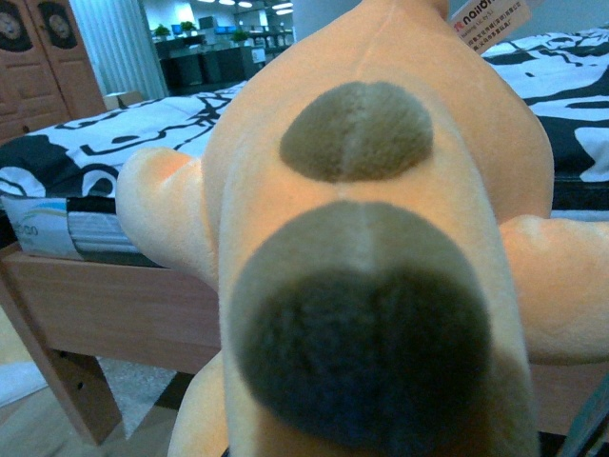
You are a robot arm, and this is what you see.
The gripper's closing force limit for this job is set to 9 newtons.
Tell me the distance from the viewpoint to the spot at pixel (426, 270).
10.3 centimetres

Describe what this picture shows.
A large orange-yellow plush toy with dark patches fills the view in front of a wooden-framed bed, with an office-like area in the background.

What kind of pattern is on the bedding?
The bedding has a bold black and white pattern of irregular shapes and lines.

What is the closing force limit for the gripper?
9 newtons

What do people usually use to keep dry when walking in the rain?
An umbrella or a raincoat

